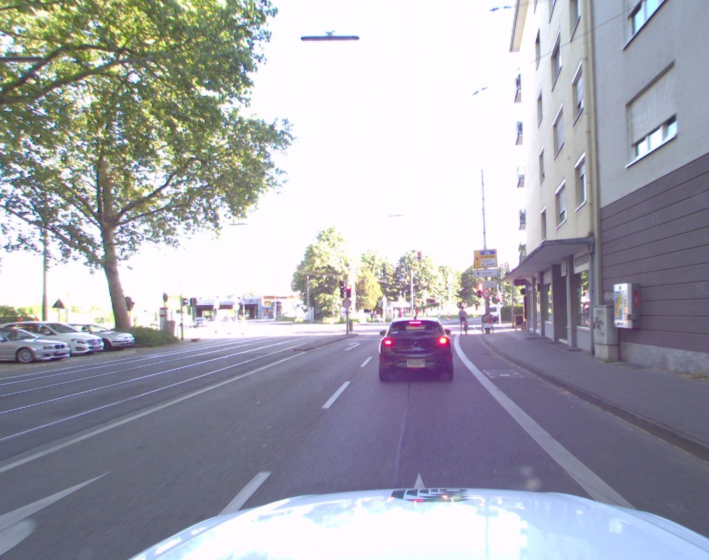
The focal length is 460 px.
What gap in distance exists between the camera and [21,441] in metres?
6.41

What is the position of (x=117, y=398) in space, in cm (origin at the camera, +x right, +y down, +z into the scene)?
(-443, 228, 955)

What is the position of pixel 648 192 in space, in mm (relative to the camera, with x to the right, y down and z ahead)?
(6374, -1864, 9320)

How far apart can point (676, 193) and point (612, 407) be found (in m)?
4.76

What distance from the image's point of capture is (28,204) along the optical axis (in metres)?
25.1

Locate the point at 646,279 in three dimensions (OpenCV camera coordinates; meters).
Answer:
(6.44, -0.03, 9.38)

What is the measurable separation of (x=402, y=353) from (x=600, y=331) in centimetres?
539

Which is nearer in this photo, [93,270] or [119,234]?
[93,270]

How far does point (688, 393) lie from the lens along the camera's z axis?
641 centimetres

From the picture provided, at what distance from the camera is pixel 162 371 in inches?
555

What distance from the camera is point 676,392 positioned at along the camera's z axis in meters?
6.51

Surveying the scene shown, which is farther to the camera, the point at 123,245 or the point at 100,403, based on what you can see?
the point at 123,245

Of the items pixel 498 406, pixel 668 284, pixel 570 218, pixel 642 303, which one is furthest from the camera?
pixel 570 218

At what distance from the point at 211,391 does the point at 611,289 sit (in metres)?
9.76

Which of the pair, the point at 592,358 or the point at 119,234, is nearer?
the point at 592,358

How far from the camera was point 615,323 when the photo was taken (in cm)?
1041

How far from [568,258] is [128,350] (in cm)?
2283

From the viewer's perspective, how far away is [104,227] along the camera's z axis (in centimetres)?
2944

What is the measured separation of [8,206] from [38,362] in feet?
28.4

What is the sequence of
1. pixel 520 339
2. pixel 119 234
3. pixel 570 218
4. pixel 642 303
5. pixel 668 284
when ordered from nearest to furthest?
pixel 668 284 < pixel 642 303 < pixel 570 218 < pixel 520 339 < pixel 119 234

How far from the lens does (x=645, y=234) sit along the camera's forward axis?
9447mm

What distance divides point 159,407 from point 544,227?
60.2ft

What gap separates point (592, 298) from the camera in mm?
12185
